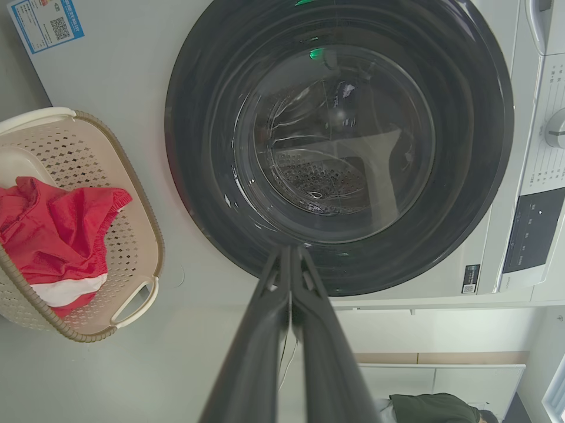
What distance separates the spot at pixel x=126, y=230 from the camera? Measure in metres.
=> I'd estimate 0.490m.
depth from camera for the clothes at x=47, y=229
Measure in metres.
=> About 0.357m.
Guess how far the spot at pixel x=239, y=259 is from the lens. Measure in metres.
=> Around 0.457m.
